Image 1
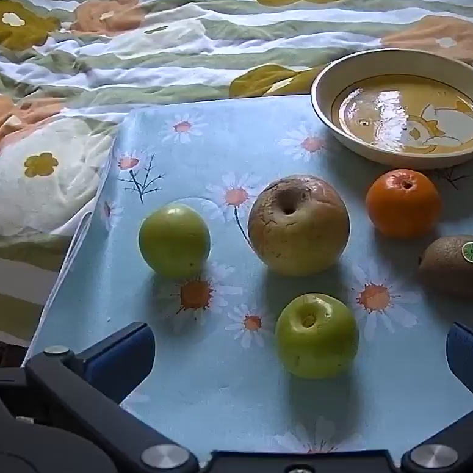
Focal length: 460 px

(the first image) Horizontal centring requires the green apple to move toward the left.
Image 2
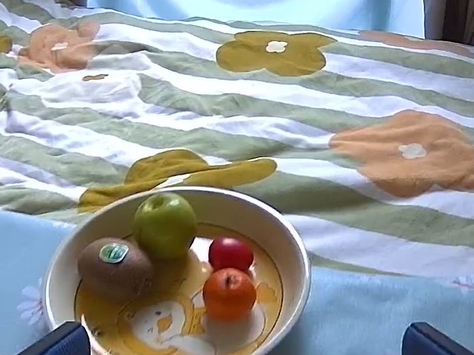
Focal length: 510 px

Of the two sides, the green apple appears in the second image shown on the left.
